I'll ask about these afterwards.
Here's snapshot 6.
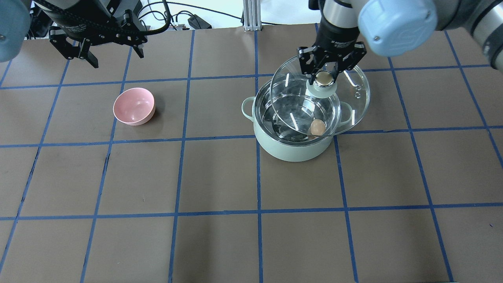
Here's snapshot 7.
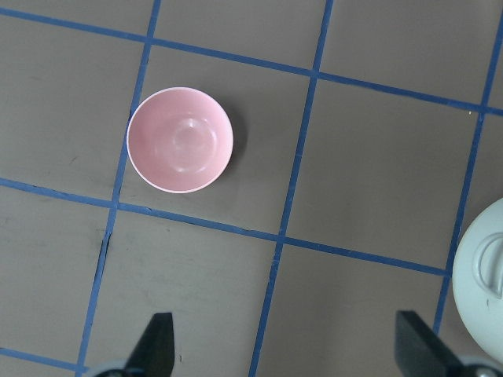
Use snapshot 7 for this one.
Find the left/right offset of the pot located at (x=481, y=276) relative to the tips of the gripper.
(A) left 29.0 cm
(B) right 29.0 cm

B

